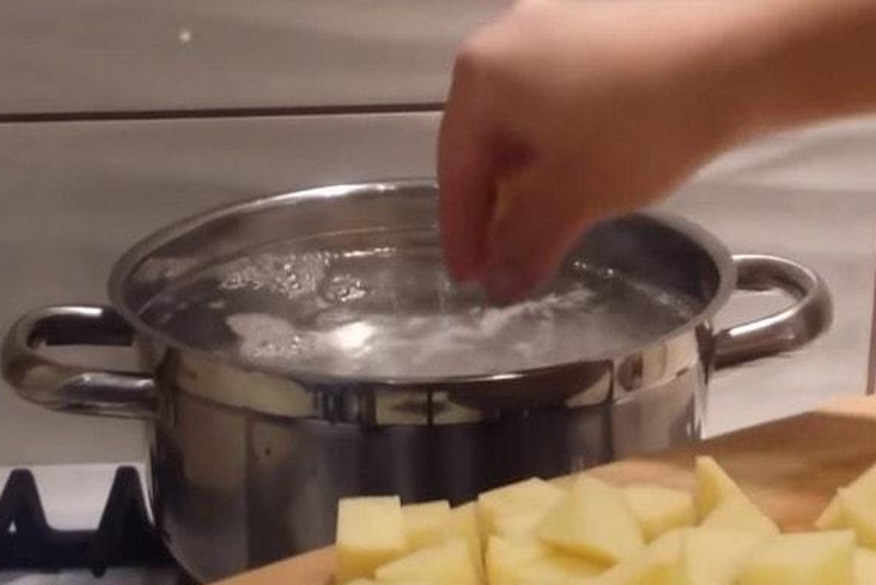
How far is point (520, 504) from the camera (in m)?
0.56
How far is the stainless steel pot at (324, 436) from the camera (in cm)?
60.1
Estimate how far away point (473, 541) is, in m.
0.56
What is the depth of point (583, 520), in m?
0.55
